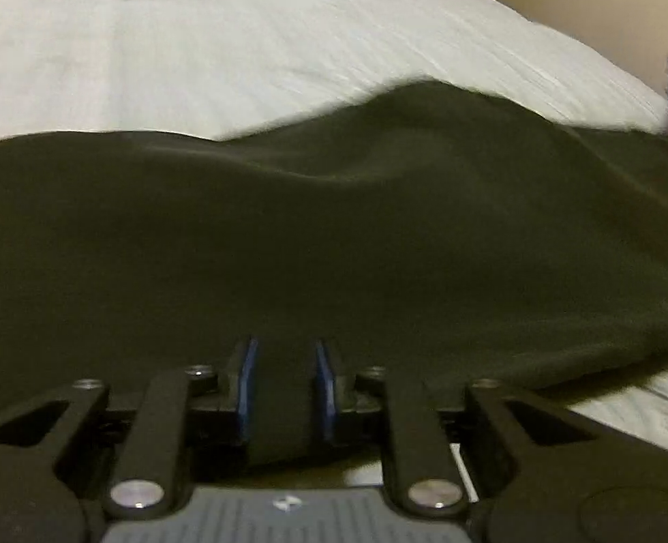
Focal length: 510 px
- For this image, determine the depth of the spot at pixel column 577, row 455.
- Around 2.7 inches.
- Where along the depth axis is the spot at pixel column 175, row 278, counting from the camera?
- It's about 7.3 inches away.
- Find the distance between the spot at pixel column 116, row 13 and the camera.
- Looks like 20.5 inches.
